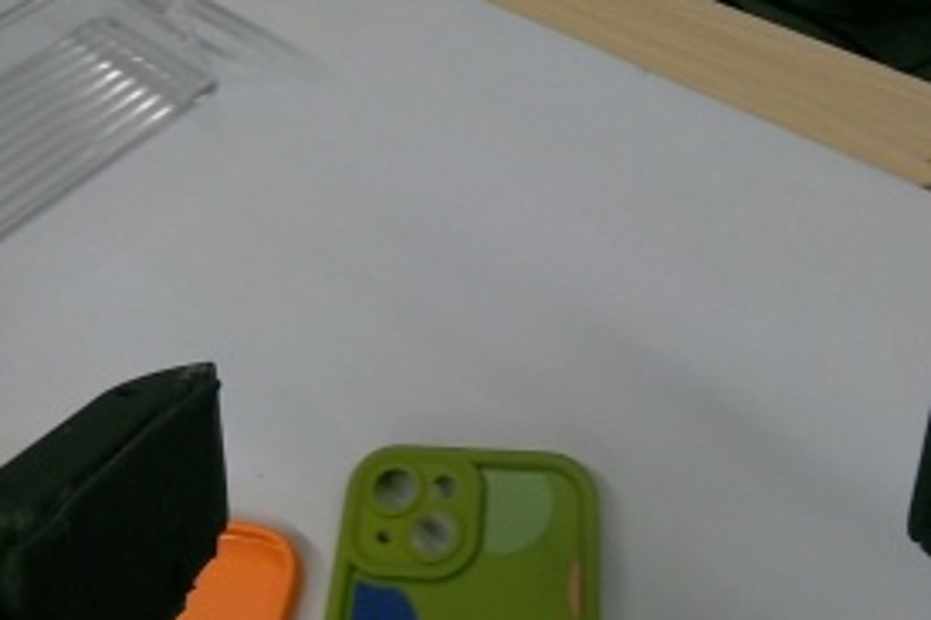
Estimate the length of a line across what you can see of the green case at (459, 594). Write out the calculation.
Real size ≈ 7.3 cm
Edges: (330, 594), (597, 594)
Size in the image = 597 - 330 = 267 px
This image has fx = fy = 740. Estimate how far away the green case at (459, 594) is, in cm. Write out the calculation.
Distance from the camera = focal length · real size / size in the image = 740 · 7.3 / 267 = 20.2 cm
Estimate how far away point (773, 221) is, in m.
0.284
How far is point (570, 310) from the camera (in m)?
0.266
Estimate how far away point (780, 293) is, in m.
0.266
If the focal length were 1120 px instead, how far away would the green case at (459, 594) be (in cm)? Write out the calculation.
Distance from the camera = focal length · real size / size in the image = 1120 · 7.3 / 267 = 30.6 cm
